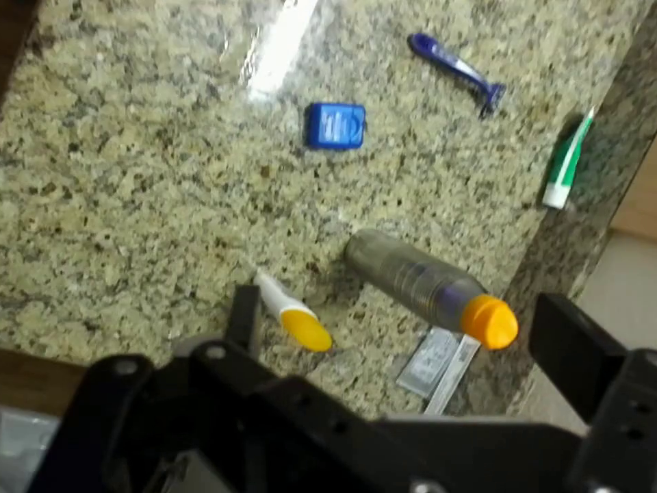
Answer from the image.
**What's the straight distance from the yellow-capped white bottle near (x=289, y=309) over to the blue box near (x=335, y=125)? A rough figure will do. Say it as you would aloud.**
seventeen centimetres

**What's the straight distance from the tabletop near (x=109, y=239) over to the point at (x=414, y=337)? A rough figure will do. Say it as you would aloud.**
thirty-four centimetres

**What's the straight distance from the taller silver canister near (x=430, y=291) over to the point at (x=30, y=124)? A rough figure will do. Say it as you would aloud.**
thirty-three centimetres

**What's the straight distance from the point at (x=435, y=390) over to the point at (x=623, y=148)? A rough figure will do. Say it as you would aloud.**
thirty-five centimetres

